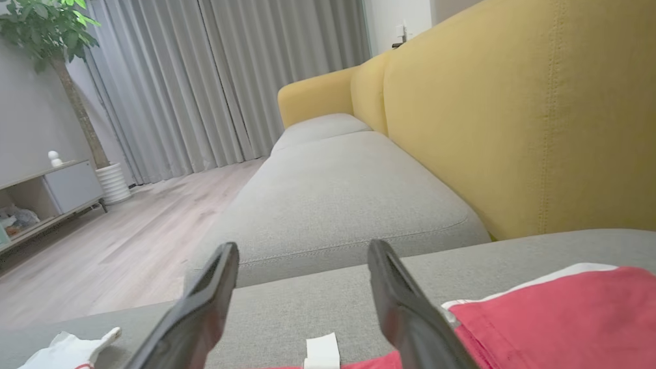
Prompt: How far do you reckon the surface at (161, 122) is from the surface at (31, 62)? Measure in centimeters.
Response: 119.8 centimeters

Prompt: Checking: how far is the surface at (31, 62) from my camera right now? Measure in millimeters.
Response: 2635 millimeters

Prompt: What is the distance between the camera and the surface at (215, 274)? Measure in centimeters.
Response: 9.0 centimeters

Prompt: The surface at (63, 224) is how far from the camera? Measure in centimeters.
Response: 256.2 centimeters

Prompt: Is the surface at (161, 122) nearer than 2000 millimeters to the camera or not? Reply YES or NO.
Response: NO

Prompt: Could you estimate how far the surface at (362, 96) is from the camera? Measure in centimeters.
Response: 206.0 centimeters

